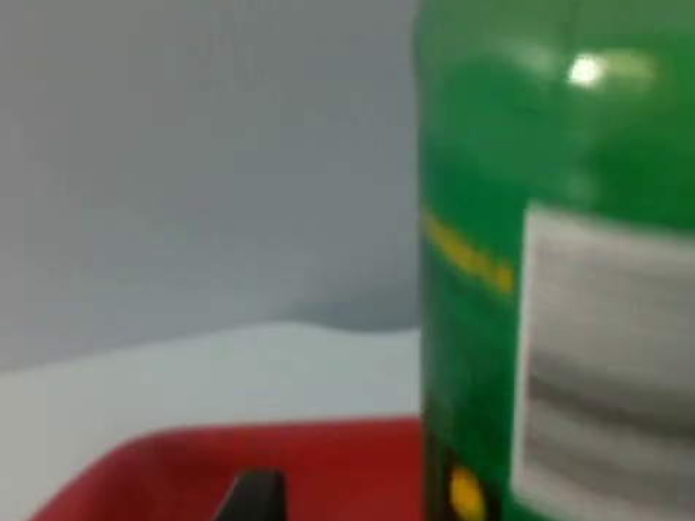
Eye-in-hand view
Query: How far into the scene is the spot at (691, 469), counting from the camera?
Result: I'd say 8.2 centimetres.
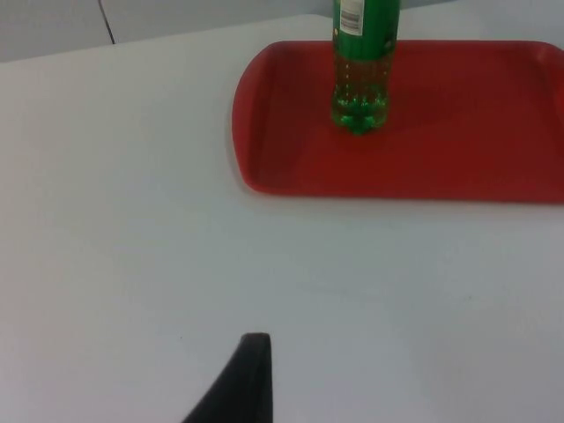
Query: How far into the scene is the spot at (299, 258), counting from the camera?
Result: I'd say 48.1 centimetres.
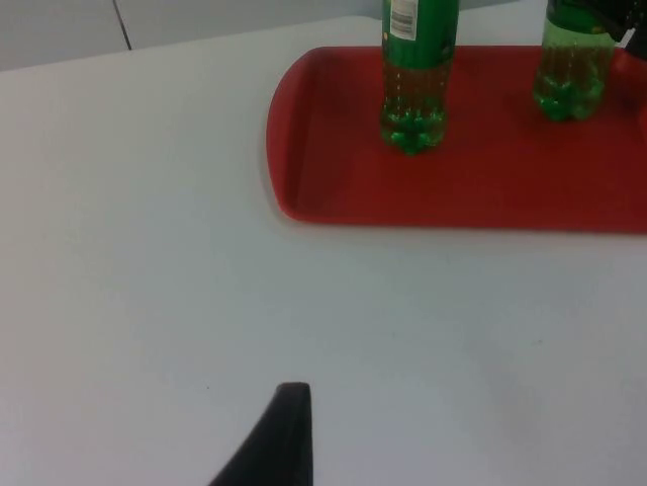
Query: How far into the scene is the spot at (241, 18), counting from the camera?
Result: I'd say 71.9 centimetres.
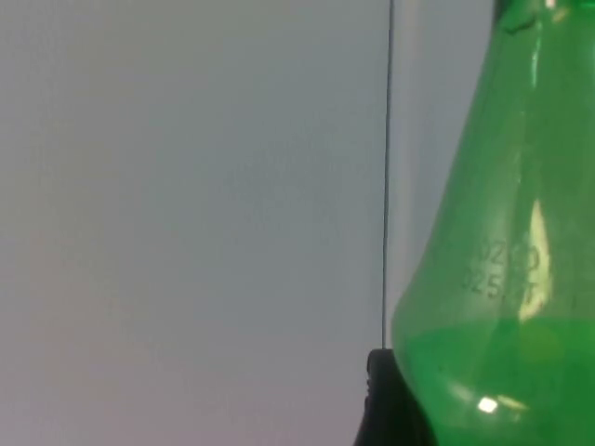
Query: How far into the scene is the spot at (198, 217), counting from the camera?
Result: I'd say 38.4 centimetres.
